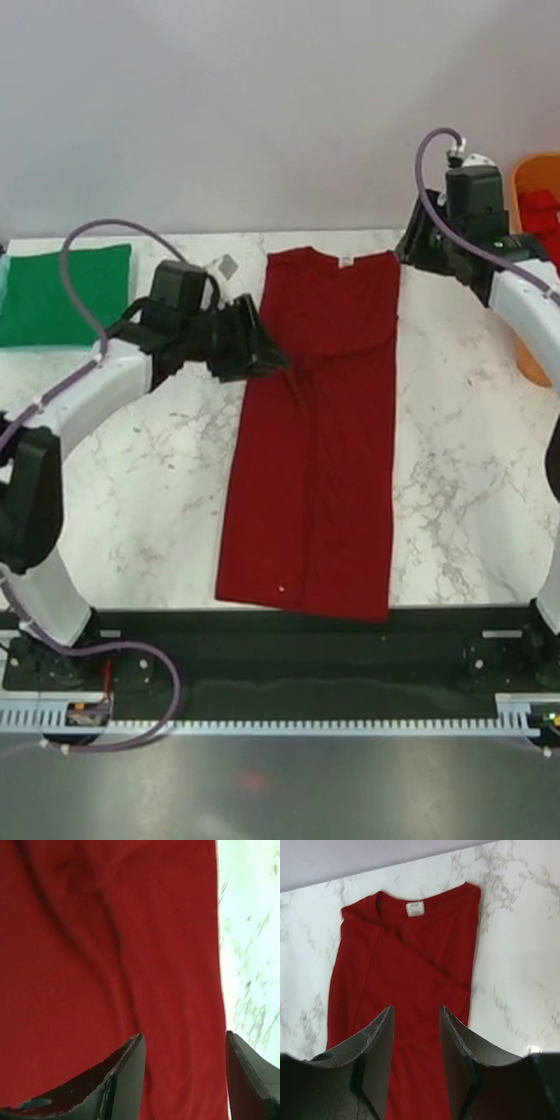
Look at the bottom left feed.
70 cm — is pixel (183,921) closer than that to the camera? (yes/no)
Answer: Yes.
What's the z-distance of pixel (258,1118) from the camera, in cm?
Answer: 7.5 cm from the camera.
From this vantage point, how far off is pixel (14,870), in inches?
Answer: 8.7 in, roughly.
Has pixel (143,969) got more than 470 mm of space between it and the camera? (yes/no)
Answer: No.
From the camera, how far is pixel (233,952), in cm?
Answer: Pixel (233,952) sits about 37.0 cm away.
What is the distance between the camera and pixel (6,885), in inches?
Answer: Roughly 8.6 in from the viewpoint.
